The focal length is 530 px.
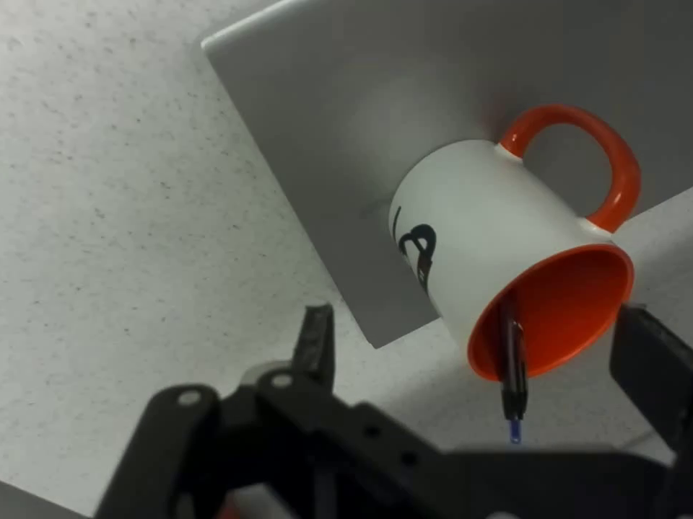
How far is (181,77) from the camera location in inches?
9.29

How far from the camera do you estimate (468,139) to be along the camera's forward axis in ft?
0.935

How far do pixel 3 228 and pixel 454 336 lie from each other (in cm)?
21.5

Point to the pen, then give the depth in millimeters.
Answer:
[514, 360], 244 millimeters

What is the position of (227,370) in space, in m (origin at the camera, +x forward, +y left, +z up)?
(0.361, 0.080, -0.075)

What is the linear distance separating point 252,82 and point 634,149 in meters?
0.241

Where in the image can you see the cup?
(482, 215)

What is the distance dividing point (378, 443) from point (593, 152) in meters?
0.288

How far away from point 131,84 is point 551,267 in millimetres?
215

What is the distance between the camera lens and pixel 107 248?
0.911ft

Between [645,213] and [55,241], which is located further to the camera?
[645,213]

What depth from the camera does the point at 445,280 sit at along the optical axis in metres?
0.238

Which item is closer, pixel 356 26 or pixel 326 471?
pixel 326 471

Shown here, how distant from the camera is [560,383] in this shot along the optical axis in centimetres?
43.9

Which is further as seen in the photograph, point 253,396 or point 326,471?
point 253,396

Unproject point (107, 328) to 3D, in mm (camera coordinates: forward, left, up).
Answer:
(310, 137, -40)

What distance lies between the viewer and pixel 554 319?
0.262m

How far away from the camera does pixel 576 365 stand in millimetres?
443

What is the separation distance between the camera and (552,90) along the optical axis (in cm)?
28.3
